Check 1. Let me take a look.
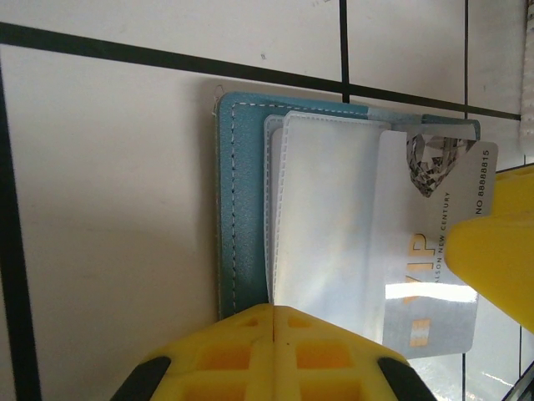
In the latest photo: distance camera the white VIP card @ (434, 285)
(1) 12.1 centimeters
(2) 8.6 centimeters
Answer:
(1)
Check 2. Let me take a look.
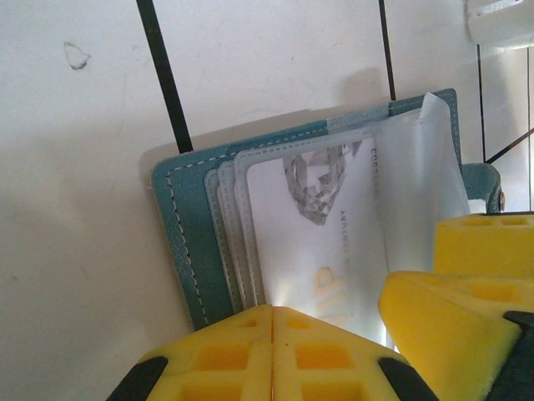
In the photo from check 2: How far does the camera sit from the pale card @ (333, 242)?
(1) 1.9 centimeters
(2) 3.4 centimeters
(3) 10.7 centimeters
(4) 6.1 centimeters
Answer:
(3)
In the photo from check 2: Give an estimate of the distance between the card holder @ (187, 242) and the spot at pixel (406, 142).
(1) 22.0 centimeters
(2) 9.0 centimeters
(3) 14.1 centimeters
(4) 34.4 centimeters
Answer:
(2)
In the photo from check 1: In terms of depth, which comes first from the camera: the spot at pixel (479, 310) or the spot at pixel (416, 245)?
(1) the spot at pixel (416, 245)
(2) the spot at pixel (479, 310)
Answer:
(1)
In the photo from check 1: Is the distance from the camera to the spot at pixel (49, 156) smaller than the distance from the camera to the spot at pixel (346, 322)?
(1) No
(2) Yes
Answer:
(2)
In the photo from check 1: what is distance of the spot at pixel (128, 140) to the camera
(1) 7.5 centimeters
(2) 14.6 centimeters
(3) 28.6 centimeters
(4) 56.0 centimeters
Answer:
(1)
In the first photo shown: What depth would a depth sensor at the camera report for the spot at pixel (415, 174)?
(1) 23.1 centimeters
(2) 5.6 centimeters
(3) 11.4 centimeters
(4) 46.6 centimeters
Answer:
(3)
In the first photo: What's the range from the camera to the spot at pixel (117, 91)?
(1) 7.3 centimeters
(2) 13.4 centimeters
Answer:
(1)
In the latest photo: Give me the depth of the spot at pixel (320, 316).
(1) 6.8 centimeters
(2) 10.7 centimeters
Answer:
(2)
